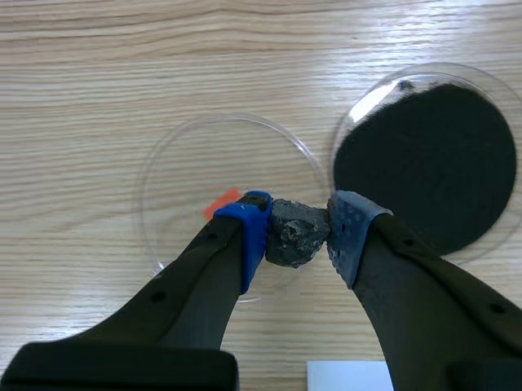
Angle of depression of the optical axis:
86°
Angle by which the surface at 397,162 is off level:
2°
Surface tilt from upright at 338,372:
89°
